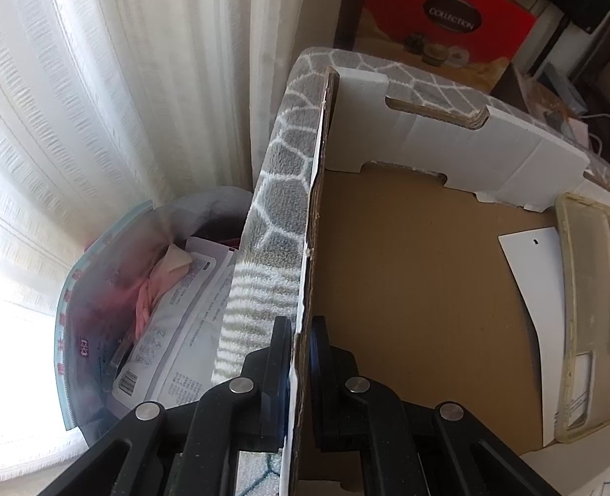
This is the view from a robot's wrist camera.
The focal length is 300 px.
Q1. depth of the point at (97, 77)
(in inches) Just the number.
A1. 6.7

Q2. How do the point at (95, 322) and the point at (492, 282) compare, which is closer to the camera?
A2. point at (492, 282)

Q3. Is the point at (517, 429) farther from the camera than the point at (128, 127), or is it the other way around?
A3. point at (128, 127)

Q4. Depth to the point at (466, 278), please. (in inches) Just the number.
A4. 5.8

